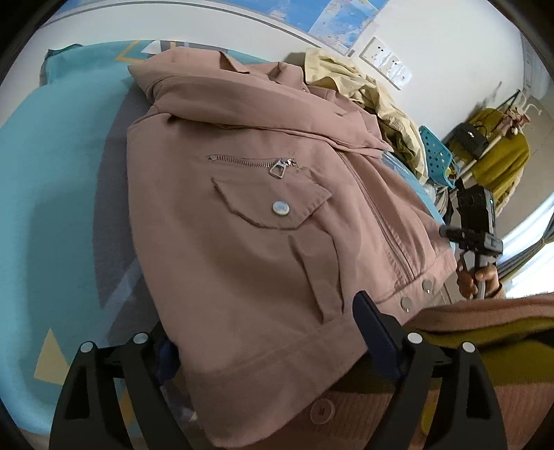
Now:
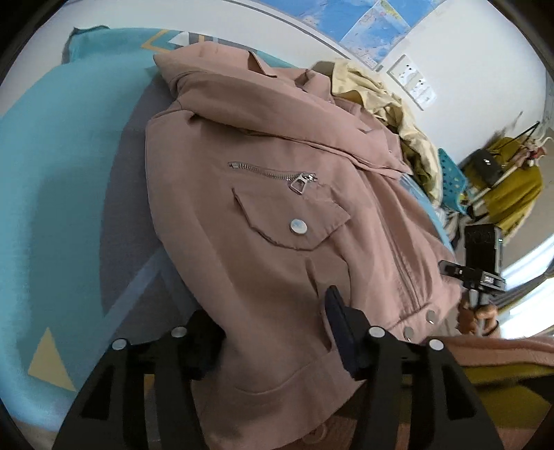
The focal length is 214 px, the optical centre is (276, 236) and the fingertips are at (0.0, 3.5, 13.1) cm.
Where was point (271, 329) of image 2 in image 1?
[257, 307]
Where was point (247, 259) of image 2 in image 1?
[230, 242]
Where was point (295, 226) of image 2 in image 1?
[277, 208]
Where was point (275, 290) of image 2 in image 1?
[260, 269]
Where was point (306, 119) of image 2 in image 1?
[281, 109]
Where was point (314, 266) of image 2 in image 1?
[298, 243]
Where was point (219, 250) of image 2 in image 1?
[201, 237]
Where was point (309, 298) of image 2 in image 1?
[295, 273]
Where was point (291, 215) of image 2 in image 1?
[272, 198]
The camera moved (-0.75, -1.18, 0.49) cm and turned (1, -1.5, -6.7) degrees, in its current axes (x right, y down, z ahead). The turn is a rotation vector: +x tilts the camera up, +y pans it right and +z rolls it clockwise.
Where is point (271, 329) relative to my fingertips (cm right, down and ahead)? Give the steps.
Same point in image 1: (257, 307)
Lens distortion: too large to triangulate
Depth ≈ 11.5 cm
Right of the camera ≈ -0.3 cm
Down from the camera ≈ 5.4 cm
From the fingertips = (right, down, depth) − fingertips = (-0.3, 5.4, 11.5) − (0.0, 3.5, 13.1) = (-0.3, 1.9, -1.6) cm
Would the fingertips close on that exact spot? maybe
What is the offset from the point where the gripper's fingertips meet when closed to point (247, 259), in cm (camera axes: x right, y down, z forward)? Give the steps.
Same point in image 1: (230, 242)
Lens distortion: small
With the camera's turn undone = (230, 242) rotated by (-1, 1.5, 6.7) degrees = (235, 241)
Parallax in y = 241 − 259 = -18 px
Pixels from centre = 241 − 236 = 5 px
Depth = (focal length × move down − pixels from centre × move ahead) ÷ parallax = (214 × (-1.18) − 5 × 0.49) ÷ (-18) = (-252.52 − 2.45) ÷ (-18) = -254.97 ÷ (-18) = 14.2 cm
Right of the camera = (x − centre x) × depth ÷ focal length = (247 − 276) × 14.2 ÷ 214 = -1.9 cm
Down from the camera = (y − centre y) × depth ÷ focal length = (259 − 236) × 14.2 ÷ 214 = 1.5 cm
From the fingertips = (right, down, depth) − fingertips = (-1.9, 1.5, 14.2) − (0.0, 3.5, 13.1) = (-1.9, -2.0, 1.1) cm
Would the fingertips close on that exact spot? no
